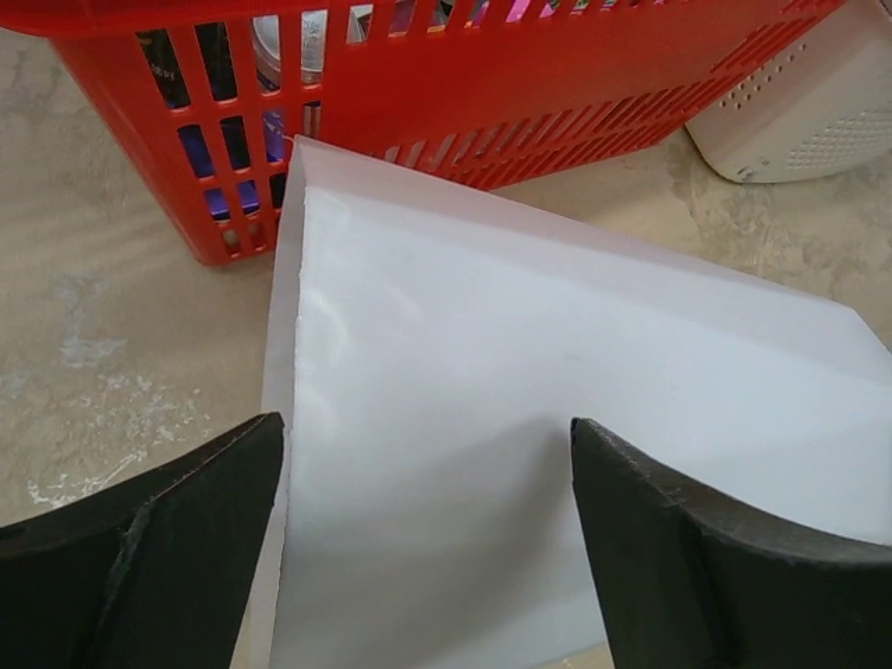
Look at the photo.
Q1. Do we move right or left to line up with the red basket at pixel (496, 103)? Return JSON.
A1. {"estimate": "right"}

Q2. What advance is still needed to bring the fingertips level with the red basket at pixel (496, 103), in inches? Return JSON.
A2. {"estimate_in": 7.2}

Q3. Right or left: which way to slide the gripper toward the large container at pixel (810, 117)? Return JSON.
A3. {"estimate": "right"}

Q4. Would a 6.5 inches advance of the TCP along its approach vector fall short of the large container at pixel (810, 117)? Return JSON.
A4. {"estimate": true}

